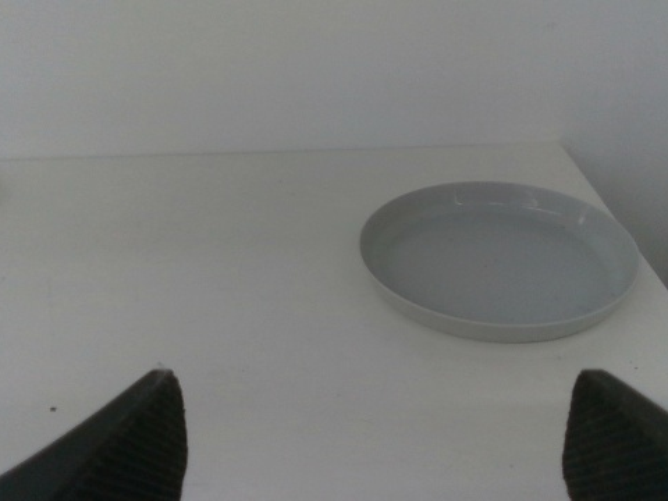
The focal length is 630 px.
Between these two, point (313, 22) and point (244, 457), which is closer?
point (244, 457)

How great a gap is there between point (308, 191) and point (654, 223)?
381mm

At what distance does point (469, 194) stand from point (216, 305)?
220 mm

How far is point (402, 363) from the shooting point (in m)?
0.36

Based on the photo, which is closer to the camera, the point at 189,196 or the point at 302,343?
the point at 302,343

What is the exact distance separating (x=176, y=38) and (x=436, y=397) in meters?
0.41

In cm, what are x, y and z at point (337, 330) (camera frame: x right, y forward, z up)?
(0.2, 38.8, -4.9)

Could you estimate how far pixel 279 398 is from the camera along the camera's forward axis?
0.34 m

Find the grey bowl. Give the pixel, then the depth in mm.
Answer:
(498, 258), 442 mm

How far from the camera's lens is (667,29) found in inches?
22.17

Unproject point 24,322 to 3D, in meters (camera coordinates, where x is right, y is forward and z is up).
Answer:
(-0.195, 0.401, -0.045)

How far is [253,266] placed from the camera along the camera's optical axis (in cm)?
45.2

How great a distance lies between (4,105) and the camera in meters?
0.61

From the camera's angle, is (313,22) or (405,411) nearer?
(405,411)

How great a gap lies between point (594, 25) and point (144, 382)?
1.871 feet

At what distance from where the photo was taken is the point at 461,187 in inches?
19.76

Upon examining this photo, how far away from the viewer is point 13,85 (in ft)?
1.97

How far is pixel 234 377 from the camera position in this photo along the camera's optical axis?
35.6 cm
